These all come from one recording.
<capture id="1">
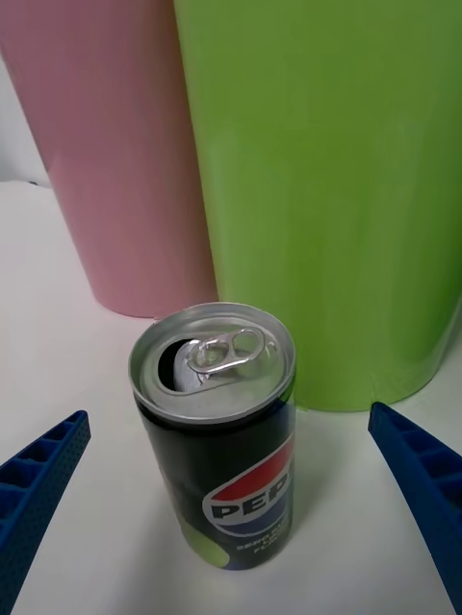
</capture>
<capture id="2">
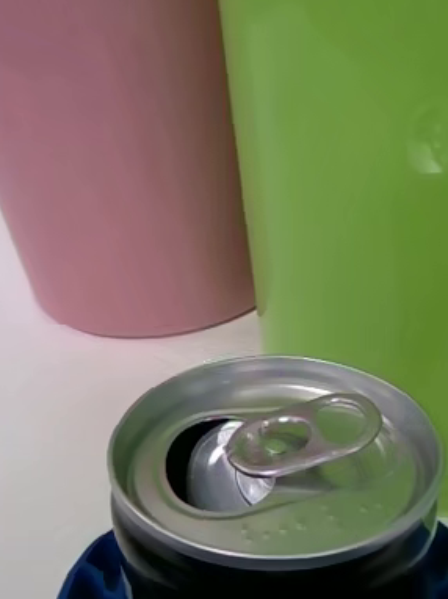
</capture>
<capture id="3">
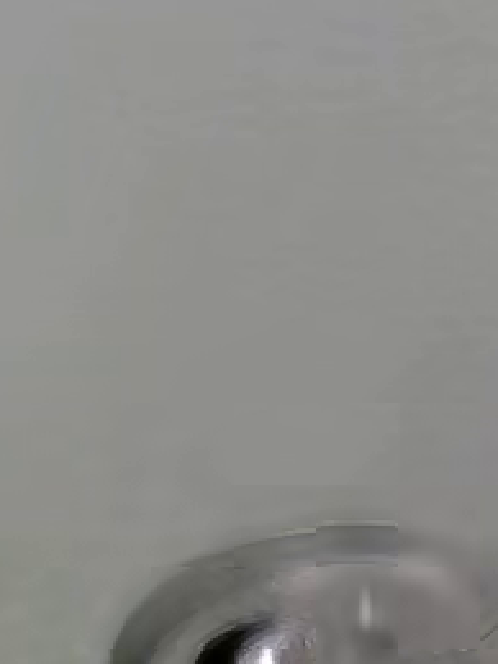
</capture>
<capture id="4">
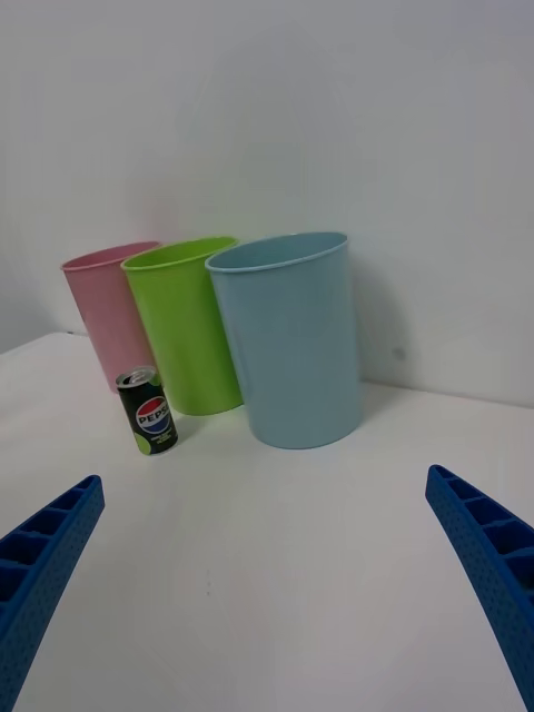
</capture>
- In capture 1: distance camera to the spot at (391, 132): 128 mm
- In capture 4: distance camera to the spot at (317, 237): 536 mm
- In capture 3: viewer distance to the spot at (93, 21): 243 mm
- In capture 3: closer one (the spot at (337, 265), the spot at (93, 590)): the spot at (337, 265)
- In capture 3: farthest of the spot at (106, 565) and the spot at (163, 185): the spot at (106, 565)
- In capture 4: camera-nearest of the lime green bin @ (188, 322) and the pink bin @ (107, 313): the lime green bin
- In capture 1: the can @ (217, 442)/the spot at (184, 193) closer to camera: the can @ (217, 442)
